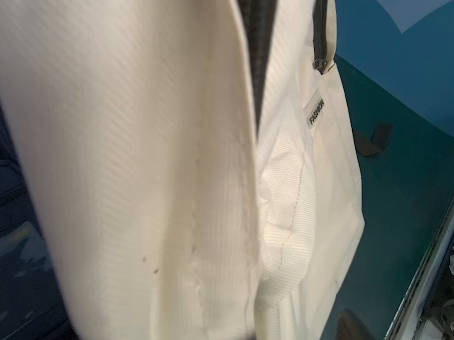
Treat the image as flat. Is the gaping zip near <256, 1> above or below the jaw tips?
Above

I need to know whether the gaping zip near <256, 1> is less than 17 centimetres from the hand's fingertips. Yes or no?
Yes

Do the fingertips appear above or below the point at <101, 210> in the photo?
Below

